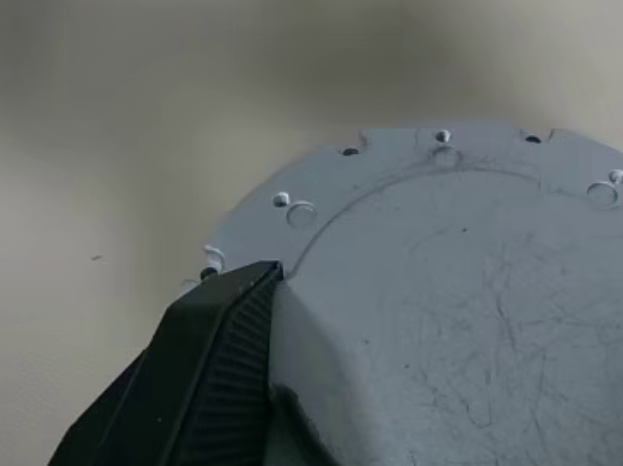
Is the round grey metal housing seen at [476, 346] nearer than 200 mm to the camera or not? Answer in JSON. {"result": true}
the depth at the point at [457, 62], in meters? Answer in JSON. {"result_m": 0.161}
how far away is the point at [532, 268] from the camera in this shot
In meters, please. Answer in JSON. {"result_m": 0.094}
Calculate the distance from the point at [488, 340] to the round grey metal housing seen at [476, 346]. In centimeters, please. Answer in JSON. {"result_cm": 0.2}
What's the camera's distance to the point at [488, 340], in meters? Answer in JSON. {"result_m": 0.089}
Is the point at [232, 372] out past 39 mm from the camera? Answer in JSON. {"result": true}
